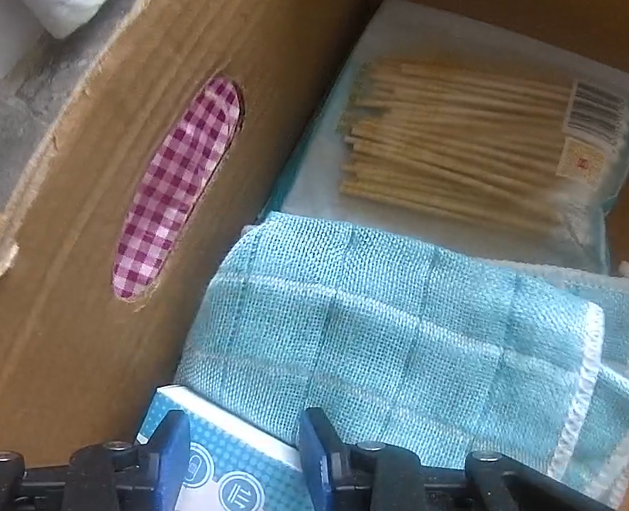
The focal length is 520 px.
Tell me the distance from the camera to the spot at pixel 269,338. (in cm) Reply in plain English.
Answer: Close to 16.4 centimeters.
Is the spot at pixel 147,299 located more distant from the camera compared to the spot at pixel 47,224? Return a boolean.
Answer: true
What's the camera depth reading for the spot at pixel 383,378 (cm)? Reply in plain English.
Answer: 15.9 centimeters, roughly.
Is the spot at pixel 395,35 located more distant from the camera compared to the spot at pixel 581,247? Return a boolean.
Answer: true
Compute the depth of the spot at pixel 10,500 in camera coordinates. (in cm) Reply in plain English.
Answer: Looks like 6.7 centimeters.
